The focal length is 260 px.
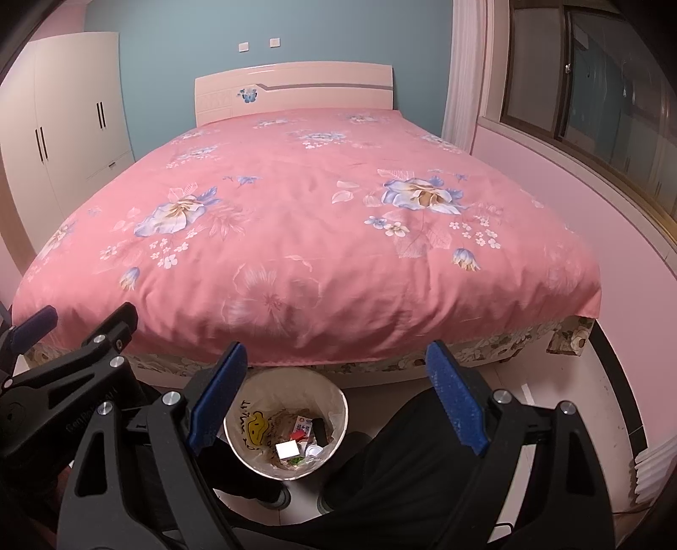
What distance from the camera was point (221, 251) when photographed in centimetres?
40.1

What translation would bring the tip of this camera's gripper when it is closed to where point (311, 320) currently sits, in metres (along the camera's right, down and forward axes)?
(-0.037, 0.027, 0.251)

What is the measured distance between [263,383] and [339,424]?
18.7cm

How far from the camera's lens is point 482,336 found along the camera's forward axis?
17.06 inches

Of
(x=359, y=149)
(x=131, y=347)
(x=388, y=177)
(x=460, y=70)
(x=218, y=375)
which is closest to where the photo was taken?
(x=218, y=375)

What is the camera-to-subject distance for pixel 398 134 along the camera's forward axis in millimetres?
1146

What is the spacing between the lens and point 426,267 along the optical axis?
40.3 cm

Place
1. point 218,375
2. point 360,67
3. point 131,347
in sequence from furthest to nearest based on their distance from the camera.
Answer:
1. point 360,67
2. point 131,347
3. point 218,375

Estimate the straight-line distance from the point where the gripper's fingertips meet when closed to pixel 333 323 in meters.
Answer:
0.26

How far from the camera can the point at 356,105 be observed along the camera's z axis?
1.92m

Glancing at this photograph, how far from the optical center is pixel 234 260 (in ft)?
1.27

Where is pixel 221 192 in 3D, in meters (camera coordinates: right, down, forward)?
(-0.291, -0.217, 0.591)

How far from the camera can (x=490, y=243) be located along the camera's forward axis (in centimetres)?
44.0

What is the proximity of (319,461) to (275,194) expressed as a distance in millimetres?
570

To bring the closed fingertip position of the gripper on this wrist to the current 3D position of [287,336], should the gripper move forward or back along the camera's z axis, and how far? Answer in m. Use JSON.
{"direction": "forward", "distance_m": 0.257}

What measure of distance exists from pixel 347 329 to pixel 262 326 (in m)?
0.13

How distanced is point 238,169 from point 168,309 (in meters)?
0.53

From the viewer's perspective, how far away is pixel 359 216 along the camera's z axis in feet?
1.58

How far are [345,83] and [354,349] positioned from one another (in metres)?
2.25

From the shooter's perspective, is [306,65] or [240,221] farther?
[306,65]

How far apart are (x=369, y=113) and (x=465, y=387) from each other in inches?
84.10

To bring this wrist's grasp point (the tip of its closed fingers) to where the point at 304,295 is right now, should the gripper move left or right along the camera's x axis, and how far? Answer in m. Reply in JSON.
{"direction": "left", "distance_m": 0.047}

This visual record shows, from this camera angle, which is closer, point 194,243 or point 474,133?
point 194,243

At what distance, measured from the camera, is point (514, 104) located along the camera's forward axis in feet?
4.26

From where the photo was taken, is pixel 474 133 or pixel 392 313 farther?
pixel 474 133

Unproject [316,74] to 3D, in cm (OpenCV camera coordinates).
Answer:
(-15.9, -172.5, 170.5)

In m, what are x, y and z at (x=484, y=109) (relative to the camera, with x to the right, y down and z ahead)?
(1.182, -1.334, 1.491)
